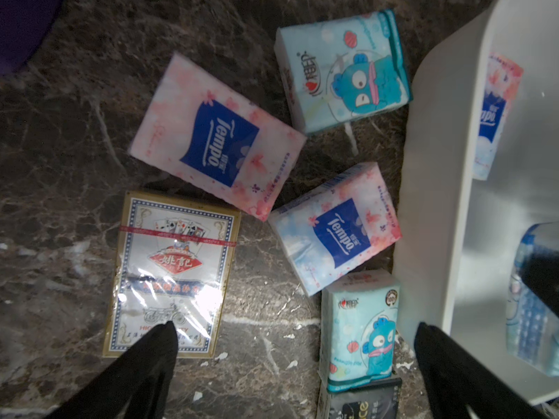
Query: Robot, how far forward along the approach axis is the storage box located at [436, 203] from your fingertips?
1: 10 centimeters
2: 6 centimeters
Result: 2
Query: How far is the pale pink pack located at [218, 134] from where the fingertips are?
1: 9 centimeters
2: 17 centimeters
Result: 1
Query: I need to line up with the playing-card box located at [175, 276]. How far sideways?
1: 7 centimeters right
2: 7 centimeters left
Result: 2
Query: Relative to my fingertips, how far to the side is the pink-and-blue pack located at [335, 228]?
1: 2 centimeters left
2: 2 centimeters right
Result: 2
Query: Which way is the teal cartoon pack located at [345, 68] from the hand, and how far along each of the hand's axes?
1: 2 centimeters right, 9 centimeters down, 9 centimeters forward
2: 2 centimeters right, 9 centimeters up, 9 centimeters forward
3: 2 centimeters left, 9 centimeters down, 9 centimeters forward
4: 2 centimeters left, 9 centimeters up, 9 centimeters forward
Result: 2
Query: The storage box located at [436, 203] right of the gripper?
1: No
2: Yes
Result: 2
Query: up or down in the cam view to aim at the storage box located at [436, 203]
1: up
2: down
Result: 1
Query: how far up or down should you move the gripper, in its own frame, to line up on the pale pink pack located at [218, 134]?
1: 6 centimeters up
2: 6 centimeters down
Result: 1
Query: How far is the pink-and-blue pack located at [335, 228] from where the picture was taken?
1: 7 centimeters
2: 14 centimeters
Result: 2
